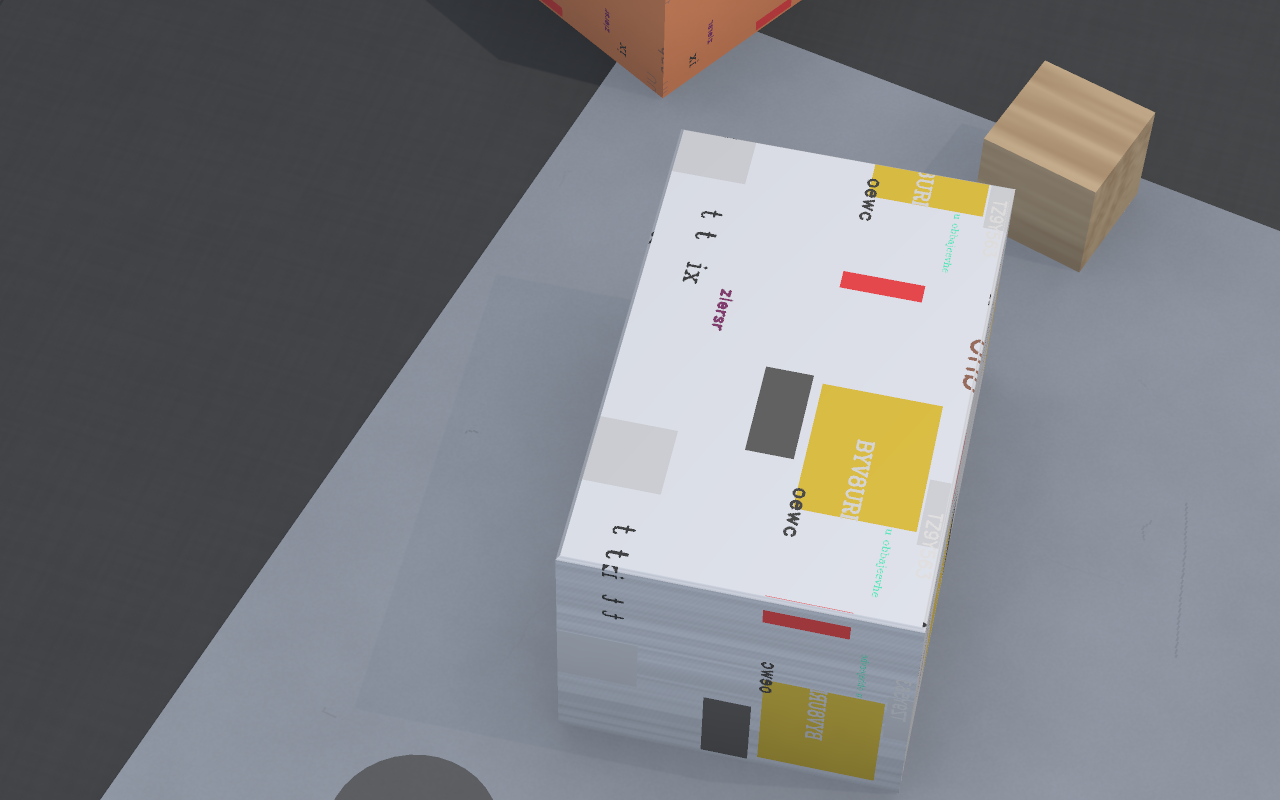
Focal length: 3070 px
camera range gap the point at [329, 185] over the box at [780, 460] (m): 0.13
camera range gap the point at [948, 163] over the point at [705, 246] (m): 0.10
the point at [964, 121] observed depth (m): 0.79
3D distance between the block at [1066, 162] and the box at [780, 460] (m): 0.14
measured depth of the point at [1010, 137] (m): 0.75
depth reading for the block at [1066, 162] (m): 0.74
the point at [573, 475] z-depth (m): 0.72
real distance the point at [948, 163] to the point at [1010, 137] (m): 0.04
